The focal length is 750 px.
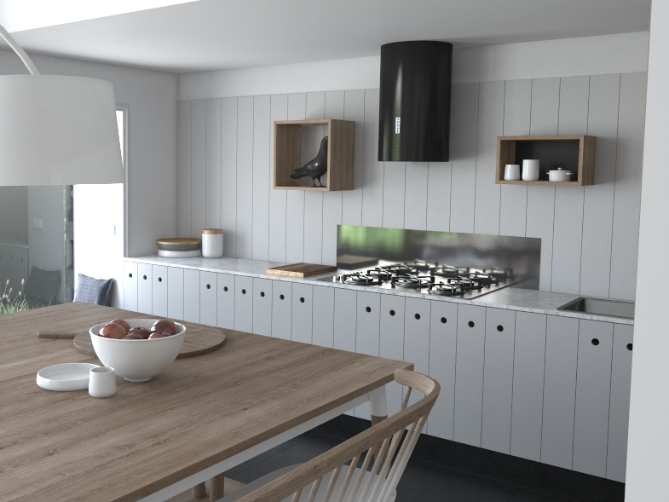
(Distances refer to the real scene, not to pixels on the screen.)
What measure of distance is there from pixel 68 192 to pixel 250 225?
148 centimetres

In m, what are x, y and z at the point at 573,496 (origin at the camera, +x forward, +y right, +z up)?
(3.84, 1.15, -1.19)

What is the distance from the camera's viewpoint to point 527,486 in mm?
3934

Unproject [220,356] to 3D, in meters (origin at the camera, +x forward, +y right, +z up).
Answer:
(2.75, -0.42, -0.39)

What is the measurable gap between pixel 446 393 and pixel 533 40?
79.0 inches

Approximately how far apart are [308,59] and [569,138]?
5.97ft

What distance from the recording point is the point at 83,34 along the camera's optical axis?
3948mm

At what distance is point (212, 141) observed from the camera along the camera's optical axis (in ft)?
18.5

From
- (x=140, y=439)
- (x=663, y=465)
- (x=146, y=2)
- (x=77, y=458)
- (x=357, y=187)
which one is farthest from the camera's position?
(x=357, y=187)

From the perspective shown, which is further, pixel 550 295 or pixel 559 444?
pixel 550 295

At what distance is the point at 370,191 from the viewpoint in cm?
496

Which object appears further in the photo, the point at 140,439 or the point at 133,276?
the point at 133,276

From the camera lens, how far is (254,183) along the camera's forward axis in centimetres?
546

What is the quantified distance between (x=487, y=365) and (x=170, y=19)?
238cm

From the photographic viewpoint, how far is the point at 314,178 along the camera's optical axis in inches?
196

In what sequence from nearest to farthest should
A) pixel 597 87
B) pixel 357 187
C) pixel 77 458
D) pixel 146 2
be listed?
pixel 77 458 < pixel 146 2 < pixel 597 87 < pixel 357 187

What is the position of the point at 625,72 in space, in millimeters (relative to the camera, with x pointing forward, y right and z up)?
(4112, 1510, 941)

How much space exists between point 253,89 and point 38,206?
184 centimetres

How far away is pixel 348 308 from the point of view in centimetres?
445

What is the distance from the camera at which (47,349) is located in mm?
2755

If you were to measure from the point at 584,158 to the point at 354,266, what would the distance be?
64.9 inches

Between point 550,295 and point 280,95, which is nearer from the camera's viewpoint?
point 550,295

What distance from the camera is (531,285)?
4.46 meters
